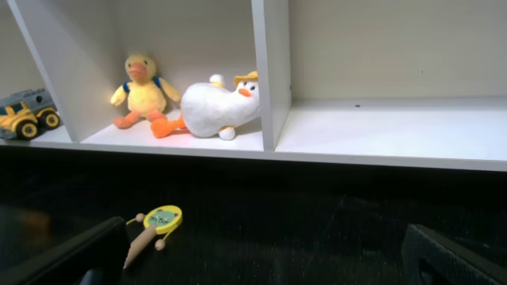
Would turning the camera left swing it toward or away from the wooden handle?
toward
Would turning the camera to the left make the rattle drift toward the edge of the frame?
no
